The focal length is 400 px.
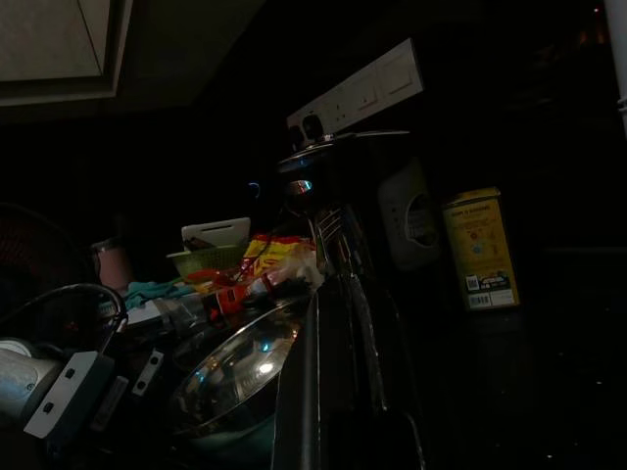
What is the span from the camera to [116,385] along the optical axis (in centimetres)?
28.3

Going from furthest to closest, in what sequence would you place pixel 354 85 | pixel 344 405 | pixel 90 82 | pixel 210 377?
pixel 90 82, pixel 354 85, pixel 210 377, pixel 344 405

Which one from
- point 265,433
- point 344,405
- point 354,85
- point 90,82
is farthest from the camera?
point 90,82

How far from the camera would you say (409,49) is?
2.001 ft

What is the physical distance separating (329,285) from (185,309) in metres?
0.668

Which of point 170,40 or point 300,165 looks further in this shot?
point 170,40

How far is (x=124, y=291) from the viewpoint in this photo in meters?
1.037

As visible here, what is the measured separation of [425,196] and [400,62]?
0.282 m

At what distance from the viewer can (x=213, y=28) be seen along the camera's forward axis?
801mm

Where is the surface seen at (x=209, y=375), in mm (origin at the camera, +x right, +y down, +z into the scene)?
(-92, 134, 355)

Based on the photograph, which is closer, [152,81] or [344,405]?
[344,405]

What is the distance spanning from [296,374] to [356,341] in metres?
0.014

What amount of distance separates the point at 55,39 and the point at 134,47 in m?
0.142

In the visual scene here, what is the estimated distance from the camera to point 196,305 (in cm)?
69.1

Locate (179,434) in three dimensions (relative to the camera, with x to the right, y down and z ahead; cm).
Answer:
(-9.8, 15.4, 29.1)

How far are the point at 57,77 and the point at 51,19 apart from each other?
21.4cm

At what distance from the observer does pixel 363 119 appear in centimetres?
71.5

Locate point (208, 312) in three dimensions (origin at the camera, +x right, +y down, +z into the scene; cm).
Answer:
(-17.6, 14.6, 67.2)

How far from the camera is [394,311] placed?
92mm

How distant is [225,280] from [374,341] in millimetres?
912

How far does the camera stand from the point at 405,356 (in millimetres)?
75

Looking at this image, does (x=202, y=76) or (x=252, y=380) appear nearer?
(x=252, y=380)

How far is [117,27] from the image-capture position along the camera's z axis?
2.433 feet
